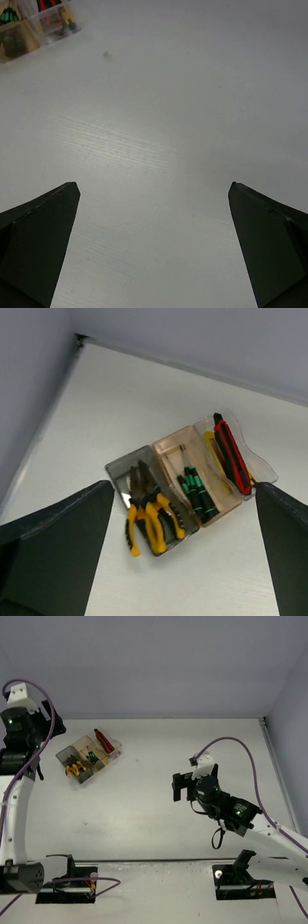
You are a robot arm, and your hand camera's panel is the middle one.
longest dimension the red-black utility knife at [231, 454]
I need it in inches.

5.3 inches

Tell me how wide the red-black utility knife at [231, 454] is. I need it in inches.

1.4 inches

